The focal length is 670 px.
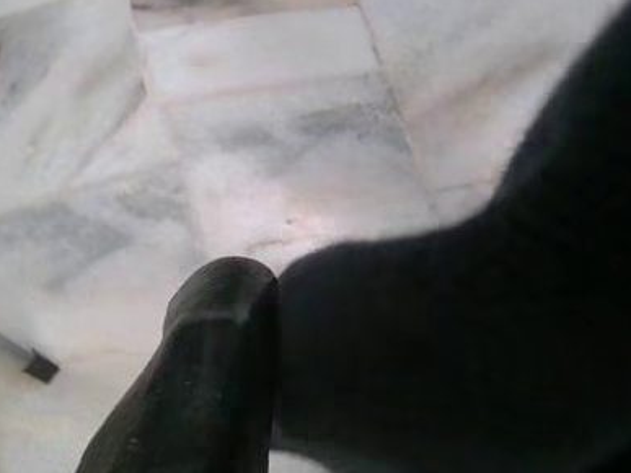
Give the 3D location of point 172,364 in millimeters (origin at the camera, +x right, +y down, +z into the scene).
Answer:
(-15, 13, 70)

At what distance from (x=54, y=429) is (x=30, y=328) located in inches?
4.95

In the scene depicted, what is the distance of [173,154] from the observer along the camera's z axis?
0.869 meters

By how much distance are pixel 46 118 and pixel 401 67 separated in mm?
484

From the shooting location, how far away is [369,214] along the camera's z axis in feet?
2.657

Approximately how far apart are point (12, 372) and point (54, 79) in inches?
15.88

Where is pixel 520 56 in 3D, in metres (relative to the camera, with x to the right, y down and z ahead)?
(0.274, -0.239, 0.865)

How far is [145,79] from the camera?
91.4 cm

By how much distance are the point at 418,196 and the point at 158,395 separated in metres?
0.761

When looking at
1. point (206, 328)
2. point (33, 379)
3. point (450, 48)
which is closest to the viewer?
point (206, 328)

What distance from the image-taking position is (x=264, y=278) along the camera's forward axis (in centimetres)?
8.7

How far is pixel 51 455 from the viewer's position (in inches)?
29.26

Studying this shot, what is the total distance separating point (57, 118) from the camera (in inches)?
35.69

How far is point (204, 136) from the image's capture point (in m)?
0.873

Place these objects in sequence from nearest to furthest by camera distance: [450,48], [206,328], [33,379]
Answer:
[206,328], [33,379], [450,48]

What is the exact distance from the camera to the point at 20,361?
74.9cm

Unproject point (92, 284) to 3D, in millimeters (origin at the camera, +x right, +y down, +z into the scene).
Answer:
(-268, 58, 814)

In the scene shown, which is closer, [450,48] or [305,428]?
[305,428]

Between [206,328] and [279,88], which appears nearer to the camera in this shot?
[206,328]

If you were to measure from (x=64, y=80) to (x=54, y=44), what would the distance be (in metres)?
0.065

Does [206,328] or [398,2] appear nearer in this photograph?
[206,328]

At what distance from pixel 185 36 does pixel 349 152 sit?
0.298 meters

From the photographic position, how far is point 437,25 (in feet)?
2.936
